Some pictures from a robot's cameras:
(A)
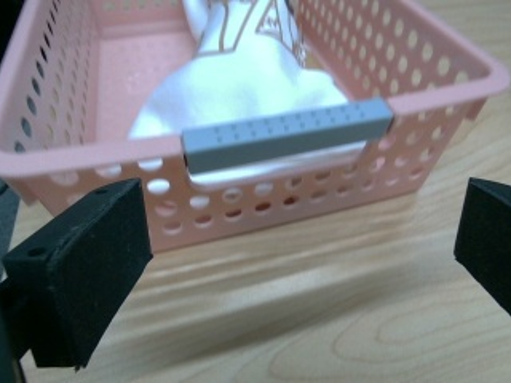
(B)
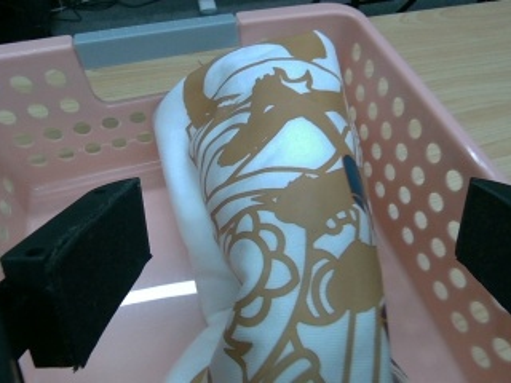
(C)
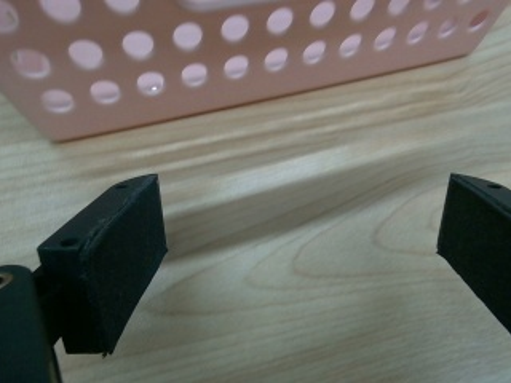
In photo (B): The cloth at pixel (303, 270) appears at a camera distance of 10cm.
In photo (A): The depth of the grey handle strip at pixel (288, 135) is 12cm.
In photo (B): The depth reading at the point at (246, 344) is 9cm.
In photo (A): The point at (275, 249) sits 19cm from the camera.
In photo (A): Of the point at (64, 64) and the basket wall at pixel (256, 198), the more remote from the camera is the point at (64, 64).
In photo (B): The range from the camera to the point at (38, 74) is 17cm.
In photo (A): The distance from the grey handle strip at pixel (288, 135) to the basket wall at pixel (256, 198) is 5cm.
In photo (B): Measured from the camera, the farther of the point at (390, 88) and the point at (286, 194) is the point at (390, 88).
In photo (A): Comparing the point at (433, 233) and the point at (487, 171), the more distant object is the point at (487, 171).
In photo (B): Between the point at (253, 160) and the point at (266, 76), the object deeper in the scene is the point at (266, 76).
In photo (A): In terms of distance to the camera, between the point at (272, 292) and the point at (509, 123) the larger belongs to the point at (509, 123).
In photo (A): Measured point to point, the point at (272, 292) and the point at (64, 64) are 18cm apart.
